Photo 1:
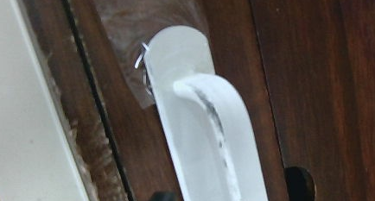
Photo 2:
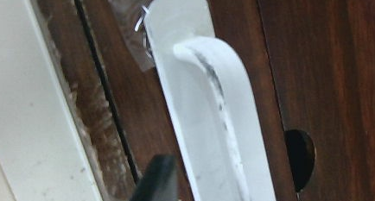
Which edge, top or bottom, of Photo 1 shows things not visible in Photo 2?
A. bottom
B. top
B

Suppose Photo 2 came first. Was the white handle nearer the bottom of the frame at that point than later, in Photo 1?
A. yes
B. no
B

